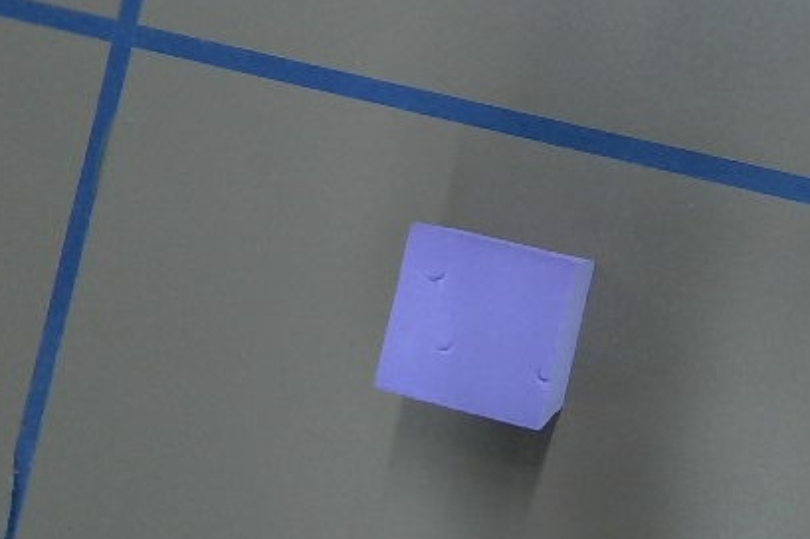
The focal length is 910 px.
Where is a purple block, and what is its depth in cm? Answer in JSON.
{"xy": [488, 308], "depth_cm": 31.4}
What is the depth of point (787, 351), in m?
0.356
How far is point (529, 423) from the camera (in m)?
0.311
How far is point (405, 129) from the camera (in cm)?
38.0
